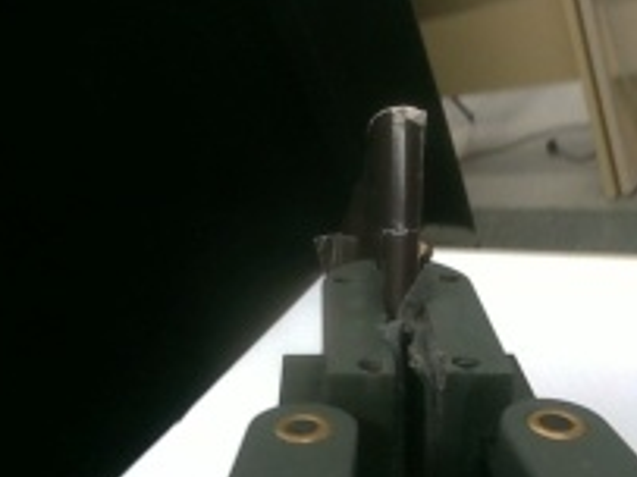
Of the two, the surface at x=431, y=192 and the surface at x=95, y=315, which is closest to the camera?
surface at x=95, y=315

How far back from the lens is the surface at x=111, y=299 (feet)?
4.4

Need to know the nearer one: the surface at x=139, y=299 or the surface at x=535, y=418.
surface at x=535, y=418

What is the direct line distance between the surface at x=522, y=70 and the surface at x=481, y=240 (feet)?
1.4

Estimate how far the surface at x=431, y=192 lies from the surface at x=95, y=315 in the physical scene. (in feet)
2.7

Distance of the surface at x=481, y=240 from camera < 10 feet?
yes

